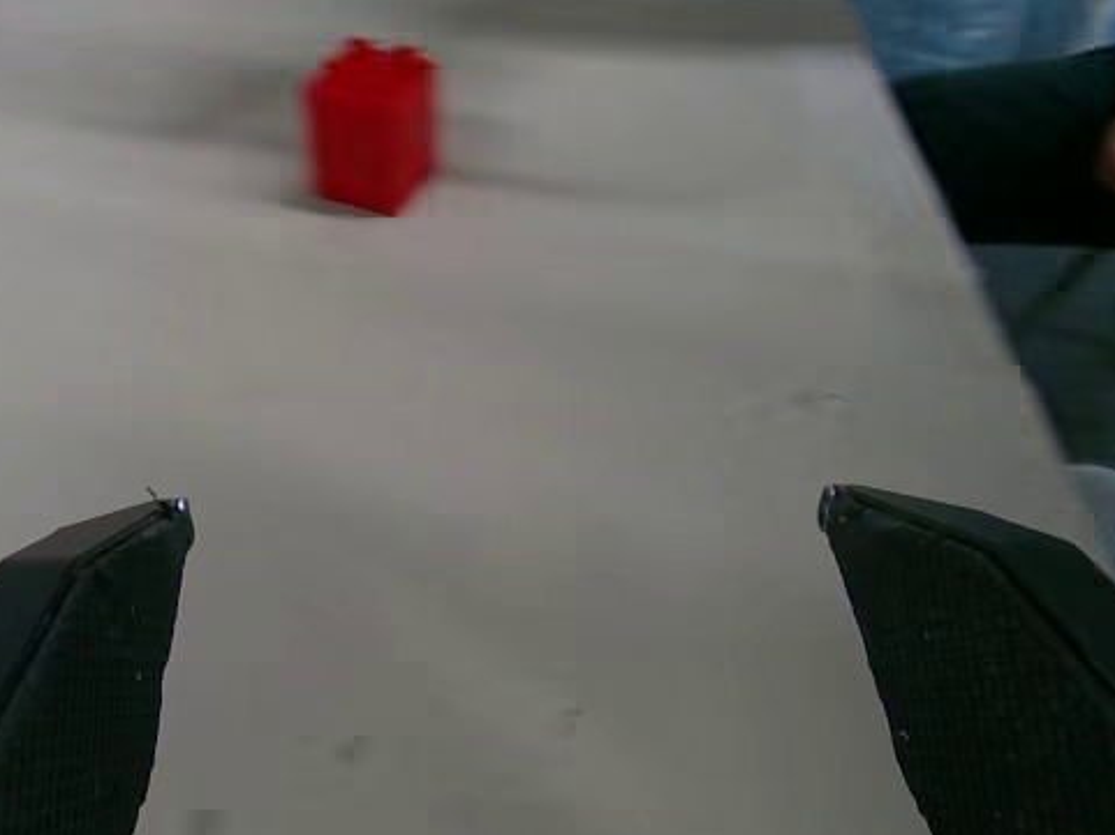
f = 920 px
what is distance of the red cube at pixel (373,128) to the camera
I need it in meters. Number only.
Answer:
0.266
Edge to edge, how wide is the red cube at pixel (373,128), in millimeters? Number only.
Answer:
43
